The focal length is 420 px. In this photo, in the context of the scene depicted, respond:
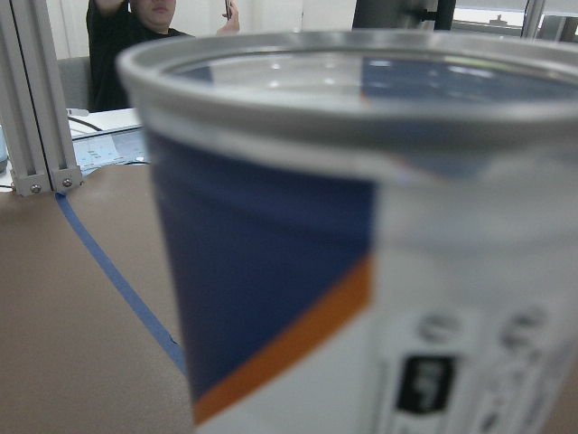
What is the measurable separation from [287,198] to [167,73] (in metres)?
0.111

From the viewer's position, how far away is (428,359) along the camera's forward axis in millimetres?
127

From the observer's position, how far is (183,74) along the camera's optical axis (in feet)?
0.665

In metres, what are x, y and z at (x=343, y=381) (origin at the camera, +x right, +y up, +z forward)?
(0.016, -0.049, 0.125)

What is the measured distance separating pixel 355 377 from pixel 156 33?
5.120ft

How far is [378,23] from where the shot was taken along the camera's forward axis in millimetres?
921

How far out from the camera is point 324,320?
0.125m

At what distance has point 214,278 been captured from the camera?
0.143 m

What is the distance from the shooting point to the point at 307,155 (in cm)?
12.4

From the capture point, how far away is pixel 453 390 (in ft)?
0.441

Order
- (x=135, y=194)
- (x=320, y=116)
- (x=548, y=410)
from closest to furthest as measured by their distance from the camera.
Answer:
(x=320, y=116), (x=548, y=410), (x=135, y=194)

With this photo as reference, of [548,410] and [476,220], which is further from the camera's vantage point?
[548,410]

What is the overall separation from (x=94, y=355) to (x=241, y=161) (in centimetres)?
21.7

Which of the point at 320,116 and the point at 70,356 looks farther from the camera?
the point at 70,356

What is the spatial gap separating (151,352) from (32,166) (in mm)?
291

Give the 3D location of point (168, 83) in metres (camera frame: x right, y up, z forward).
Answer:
(-0.042, 0.047, 0.146)

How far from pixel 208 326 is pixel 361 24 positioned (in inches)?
34.31

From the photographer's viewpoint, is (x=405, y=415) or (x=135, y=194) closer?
(x=405, y=415)

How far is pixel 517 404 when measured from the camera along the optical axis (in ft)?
0.532

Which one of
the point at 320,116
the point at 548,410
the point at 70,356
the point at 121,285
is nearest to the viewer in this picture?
the point at 320,116

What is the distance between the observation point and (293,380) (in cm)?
12.9

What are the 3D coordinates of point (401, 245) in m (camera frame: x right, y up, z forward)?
(0.033, -0.008, 0.124)

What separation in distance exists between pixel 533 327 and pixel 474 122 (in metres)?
0.082
